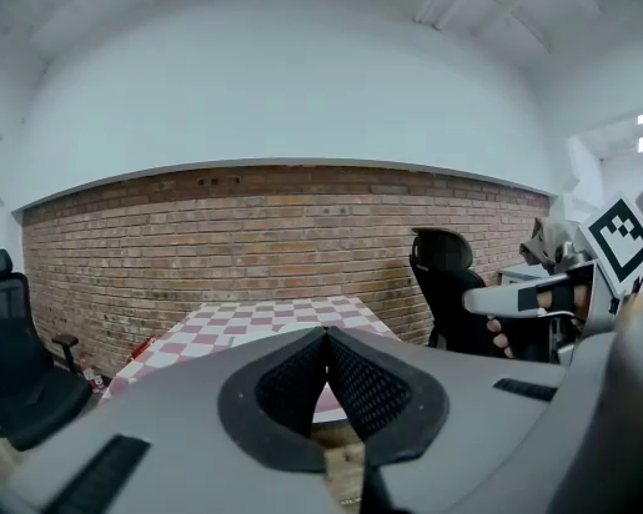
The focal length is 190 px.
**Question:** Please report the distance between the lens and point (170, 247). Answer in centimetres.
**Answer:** 83.4

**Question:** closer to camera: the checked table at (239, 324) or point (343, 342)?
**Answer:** point (343, 342)

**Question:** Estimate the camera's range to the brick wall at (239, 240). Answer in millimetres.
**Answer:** 884

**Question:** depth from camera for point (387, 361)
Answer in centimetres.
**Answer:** 6.8

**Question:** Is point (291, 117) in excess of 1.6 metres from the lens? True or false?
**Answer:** false

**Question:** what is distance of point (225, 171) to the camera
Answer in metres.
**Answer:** 0.830

